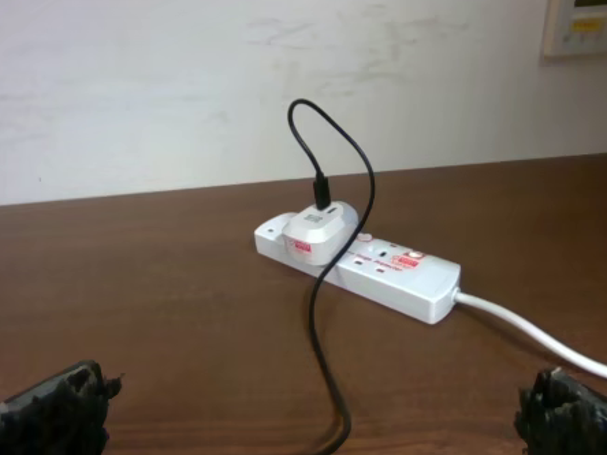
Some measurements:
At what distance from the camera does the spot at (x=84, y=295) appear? The range from the camera to the spot at (x=84, y=295) is 441 millimetres.
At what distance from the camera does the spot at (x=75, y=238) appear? The range from the camera to the spot at (x=75, y=238) is 545 millimetres.
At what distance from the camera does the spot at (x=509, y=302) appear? The range from the camera to the spot at (x=509, y=302) is 373 millimetres.
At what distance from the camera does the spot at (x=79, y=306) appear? The range from the camera to the spot at (x=79, y=306) is 426 millimetres.
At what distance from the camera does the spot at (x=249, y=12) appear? The range from the camera to the spot at (x=249, y=12) is 529 millimetres.
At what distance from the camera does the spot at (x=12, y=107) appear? The range from the camera to the spot at (x=12, y=107) is 579 millimetres.
